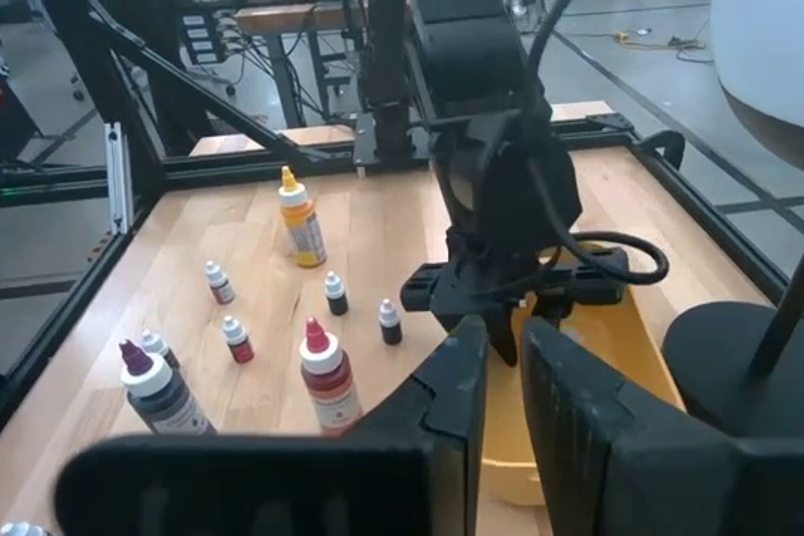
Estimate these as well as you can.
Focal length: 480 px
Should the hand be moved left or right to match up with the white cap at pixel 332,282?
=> Left
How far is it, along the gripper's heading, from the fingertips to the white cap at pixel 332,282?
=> ~35.8 cm
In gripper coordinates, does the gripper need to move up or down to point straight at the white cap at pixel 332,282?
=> Down
